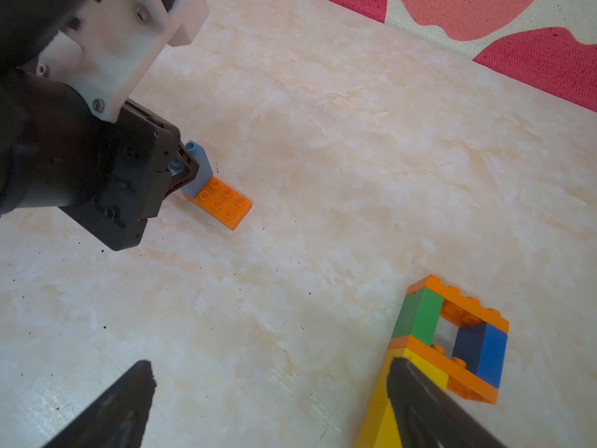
The blue brick at pixel 481,340, left of the hand or right of it?
Options: left | right
right

What's the lateral misalignment of the green brick at pixel 416,319 relative to the jaws?
Options: right 111 millimeters | left 111 millimeters
right 111 millimeters

how far do the fingers have to go forward to get to the blue brick at pixel 481,340
Options: 78 millimeters | 125 millimeters
78 millimeters

What distance is the long orange lego brick at pixel 463,311 from the robot's fingertips?
Options: 126 millimeters | 192 millimeters
192 millimeters

How far is the green brick at pixel 416,319 in front of your fingers, counting only the direction they point?
Options: 137 millimeters | 87 millimeters | 217 millimeters
87 millimeters

